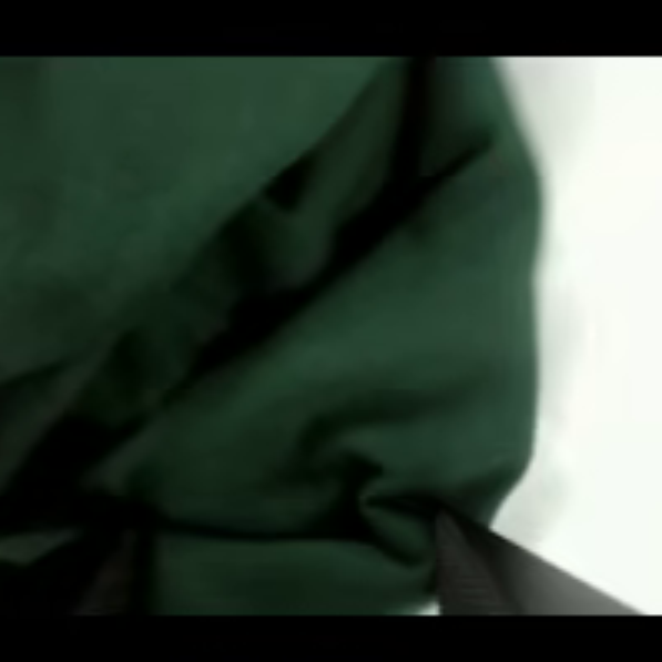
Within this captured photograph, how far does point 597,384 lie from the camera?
19.2 cm

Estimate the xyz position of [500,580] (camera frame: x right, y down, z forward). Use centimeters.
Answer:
(3.4, 5.0, 15.1)

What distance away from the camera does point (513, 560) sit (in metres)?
0.157

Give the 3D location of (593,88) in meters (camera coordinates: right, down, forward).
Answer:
(0.063, -0.058, 0.193)

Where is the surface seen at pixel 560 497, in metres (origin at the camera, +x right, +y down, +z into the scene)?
(0.057, 0.042, 0.194)

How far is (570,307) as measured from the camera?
0.194 meters

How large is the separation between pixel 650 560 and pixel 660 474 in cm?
2.1

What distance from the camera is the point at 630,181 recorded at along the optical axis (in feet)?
0.628

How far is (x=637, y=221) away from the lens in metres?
0.191

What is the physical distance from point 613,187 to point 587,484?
0.073 meters

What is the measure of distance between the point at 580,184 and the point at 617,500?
7.7cm

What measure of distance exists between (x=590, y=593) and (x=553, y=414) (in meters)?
0.060

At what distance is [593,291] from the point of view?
0.193m

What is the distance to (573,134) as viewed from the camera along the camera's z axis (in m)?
0.193

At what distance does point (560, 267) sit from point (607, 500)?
58 millimetres

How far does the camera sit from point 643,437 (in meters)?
0.189

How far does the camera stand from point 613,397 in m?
0.191

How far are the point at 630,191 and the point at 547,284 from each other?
0.029 meters
